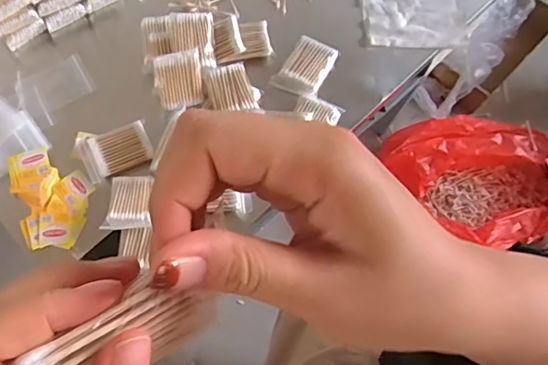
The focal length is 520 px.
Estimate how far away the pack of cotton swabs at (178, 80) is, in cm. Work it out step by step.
Edge pixels: (177, 52), (177, 110)
Physical size ~ 7.5 cm
Size in pixels = 110 - 52 = 58 px
Distance from the camera = focal length * physical size / size in pixels = 520 * 7.5 / 58 = 67.2 cm
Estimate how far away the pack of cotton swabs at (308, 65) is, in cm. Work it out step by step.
Edge pixels: (321, 42), (288, 92)
Physical size ~ 8.2 cm
Size in pixels = sqrt((321 - 288)**2 + (92 - 42)**2) = 60 px
Distance from the camera = focal length * physical size / size in pixels = 520 * 8.2 / 60 = 71.1 cm
